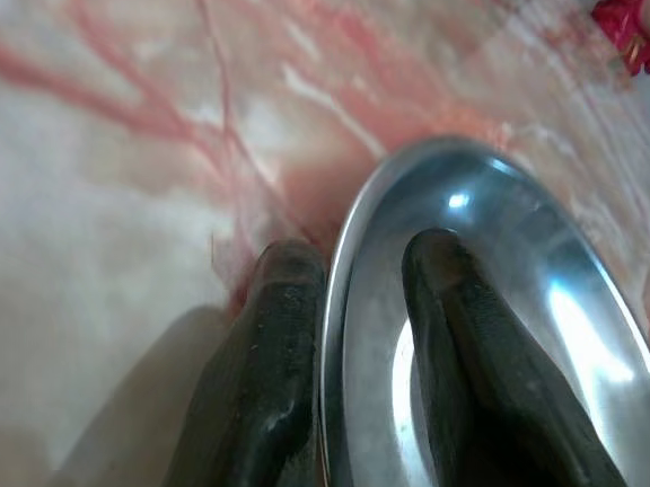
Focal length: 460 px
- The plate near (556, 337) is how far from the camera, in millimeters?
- 203 mm
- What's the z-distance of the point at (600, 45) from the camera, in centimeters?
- 67.6 cm
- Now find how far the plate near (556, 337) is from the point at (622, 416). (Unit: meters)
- 0.042 m
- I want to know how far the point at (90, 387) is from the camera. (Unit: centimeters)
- 9.6 cm
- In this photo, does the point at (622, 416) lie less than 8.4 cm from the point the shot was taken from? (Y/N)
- N
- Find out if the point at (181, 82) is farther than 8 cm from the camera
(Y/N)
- Y
